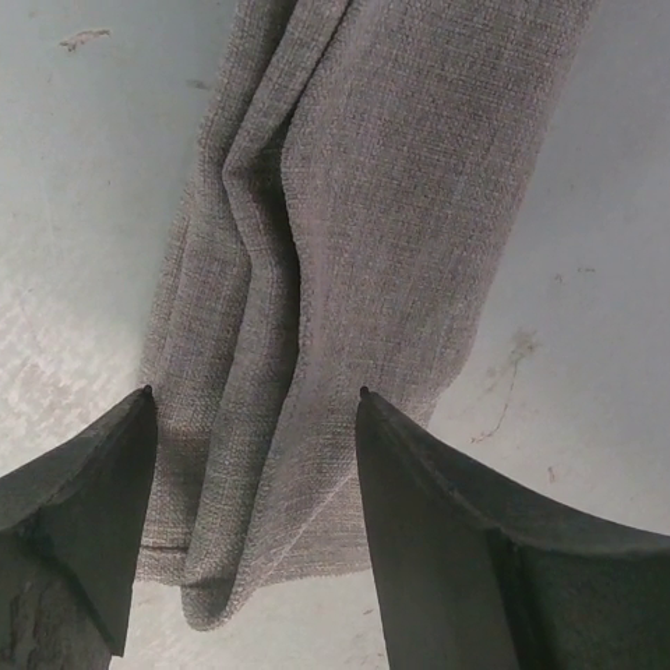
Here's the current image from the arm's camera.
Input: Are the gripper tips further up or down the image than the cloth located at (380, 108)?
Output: down
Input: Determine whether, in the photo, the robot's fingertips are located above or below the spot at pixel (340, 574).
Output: above
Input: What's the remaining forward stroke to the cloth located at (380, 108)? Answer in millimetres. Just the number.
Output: 48
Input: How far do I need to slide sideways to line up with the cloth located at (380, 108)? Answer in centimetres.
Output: 3.0 to the right
